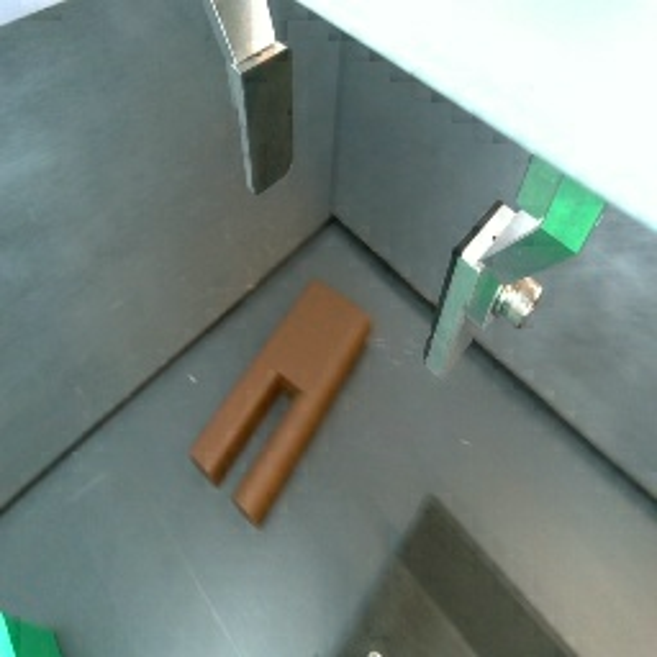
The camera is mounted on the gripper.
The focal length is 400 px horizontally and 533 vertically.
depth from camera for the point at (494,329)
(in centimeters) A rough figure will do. Roughly 33 cm from the viewpoint.
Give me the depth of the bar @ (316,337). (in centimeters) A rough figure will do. I'd estimate 32 cm.
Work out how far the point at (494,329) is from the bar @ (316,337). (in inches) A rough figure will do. About 6 in apart.
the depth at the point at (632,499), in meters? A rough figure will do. It's 0.28 m away.
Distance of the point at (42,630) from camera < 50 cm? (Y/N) Y
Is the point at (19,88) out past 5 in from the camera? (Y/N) Y
